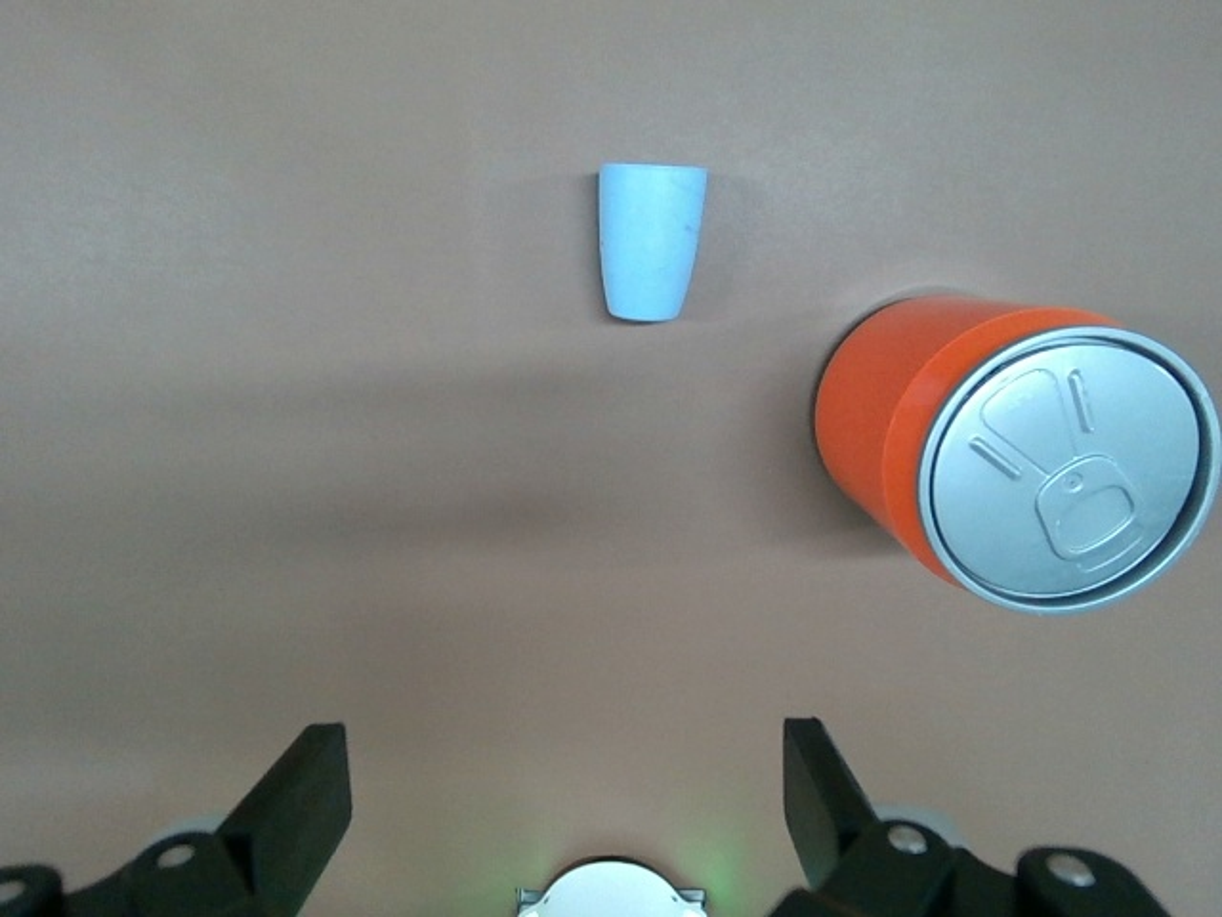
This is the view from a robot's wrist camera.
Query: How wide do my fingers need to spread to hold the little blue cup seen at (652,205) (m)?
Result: Just about 0.069 metres.
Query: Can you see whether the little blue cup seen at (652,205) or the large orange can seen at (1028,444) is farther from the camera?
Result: The little blue cup, by depth.
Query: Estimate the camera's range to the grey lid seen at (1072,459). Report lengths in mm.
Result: Roughly 400 millimetres.
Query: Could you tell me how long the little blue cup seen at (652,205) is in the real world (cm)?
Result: Approximately 10.6 centimetres.
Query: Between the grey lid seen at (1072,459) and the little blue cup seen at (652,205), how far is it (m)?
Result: They're about 0.298 metres apart.
